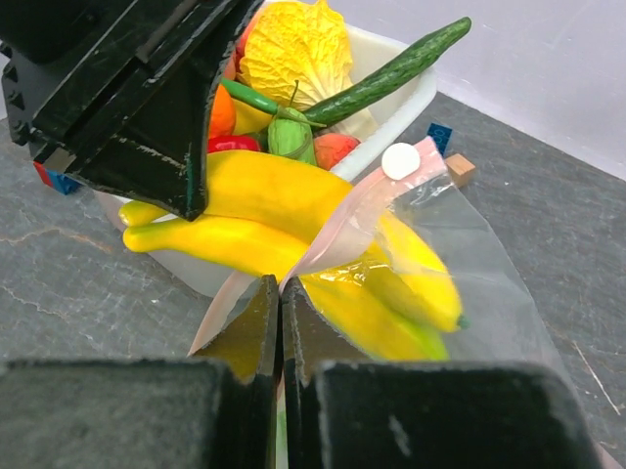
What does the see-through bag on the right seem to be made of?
Clear, flexible plastic

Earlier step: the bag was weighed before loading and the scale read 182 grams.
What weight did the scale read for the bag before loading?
The scale read 182 grams.

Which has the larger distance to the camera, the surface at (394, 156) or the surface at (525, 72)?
the surface at (525, 72)

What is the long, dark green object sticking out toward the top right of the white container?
It looks like a cucumber.

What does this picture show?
A black robotic gripper is by yellow bananas that are partly inside a clear bag, with a white container of colorful produce behind them on a gray surface.

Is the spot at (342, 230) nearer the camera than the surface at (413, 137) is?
yes

